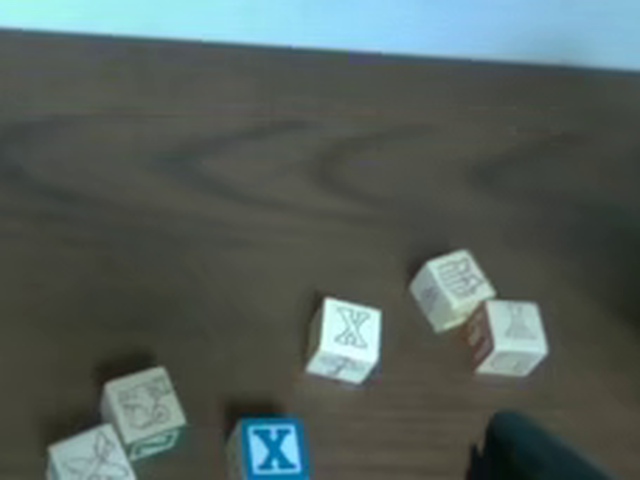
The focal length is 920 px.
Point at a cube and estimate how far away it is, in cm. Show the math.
Position in the image: (268, 444)
Edges: (231, 461), (307, 461)
Apparent span = 307 − 231 = 76 px
Actual span ≈ 3.5 cm
Depth = focal length × actual span ÷ apparent span = 920 × 3.5 ÷ 76 = 42.4 cm
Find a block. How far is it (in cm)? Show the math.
Position in the image: (141, 411)
Edges: (129, 377), (158, 453)
Apparent span = √((158 − 129)² + (453 − 377)²) = 81 px
Actual span ≈ 3.8 cm
Depth = focal length × actual span ÷ apparent span = 920 × 3.8 ÷ 81 = 43.2 cm
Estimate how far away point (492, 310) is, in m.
0.490
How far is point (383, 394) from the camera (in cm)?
48.0
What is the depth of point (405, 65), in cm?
64.3
